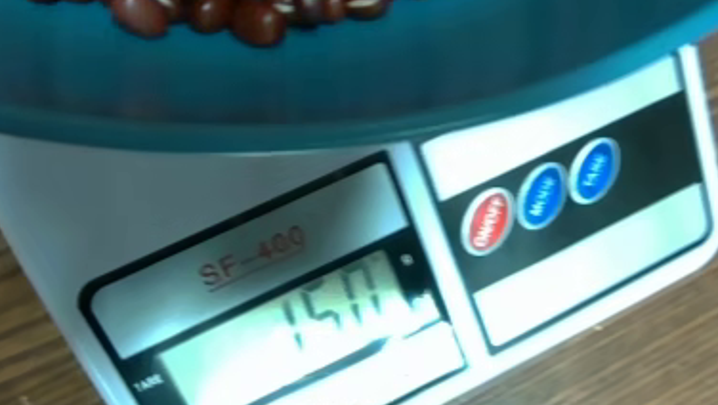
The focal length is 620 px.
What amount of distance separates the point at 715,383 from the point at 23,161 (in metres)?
0.19

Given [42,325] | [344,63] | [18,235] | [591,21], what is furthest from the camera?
[42,325]

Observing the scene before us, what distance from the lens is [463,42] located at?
8.6cm

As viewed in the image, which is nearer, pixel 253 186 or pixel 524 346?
pixel 253 186

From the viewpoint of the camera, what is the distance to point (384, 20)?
104 millimetres

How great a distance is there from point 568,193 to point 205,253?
83 mm

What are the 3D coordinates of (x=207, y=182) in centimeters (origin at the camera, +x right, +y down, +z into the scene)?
(-3.0, -0.4, 12.6)

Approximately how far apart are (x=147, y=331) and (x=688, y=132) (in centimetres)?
13.3

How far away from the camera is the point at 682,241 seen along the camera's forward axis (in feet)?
0.51

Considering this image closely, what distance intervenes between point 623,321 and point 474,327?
0.05 metres

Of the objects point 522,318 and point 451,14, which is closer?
point 451,14

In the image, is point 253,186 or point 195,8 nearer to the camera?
point 195,8

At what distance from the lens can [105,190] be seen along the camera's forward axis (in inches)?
4.81

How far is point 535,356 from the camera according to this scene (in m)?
0.17

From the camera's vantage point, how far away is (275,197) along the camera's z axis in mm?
129

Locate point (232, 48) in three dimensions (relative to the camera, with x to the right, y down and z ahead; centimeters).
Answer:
(-1.9, -2.3, 9.8)

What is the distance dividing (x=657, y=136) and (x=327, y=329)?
0.299 ft

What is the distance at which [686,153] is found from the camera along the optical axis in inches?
5.89

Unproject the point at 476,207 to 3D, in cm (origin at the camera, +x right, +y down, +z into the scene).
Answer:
(2.7, 0.1, 13.9)

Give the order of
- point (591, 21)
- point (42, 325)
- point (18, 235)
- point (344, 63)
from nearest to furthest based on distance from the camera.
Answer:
point (591, 21) < point (344, 63) < point (18, 235) < point (42, 325)

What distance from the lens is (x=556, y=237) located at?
0.14 meters

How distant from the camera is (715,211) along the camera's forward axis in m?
0.15
